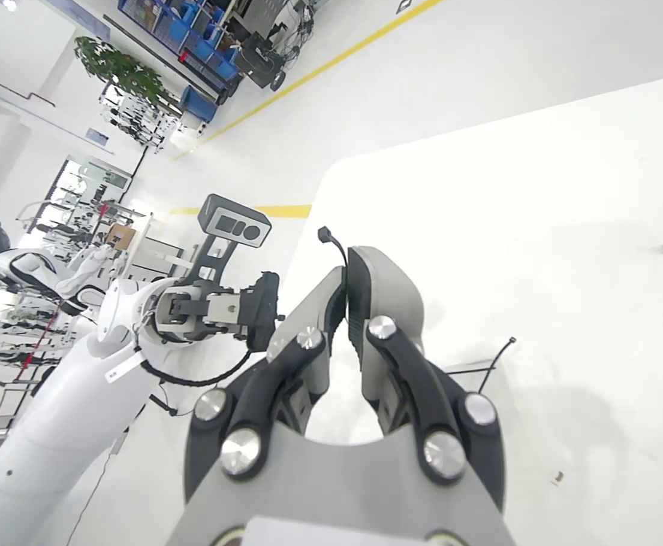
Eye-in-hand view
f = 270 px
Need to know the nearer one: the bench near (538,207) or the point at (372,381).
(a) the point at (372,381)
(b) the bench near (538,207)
(a) the point at (372,381)
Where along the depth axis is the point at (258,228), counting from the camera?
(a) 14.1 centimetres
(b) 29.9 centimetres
(b) 29.9 centimetres
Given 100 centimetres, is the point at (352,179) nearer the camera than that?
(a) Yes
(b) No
(a) Yes
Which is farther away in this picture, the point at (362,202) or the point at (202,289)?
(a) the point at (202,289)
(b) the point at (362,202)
(b) the point at (362,202)
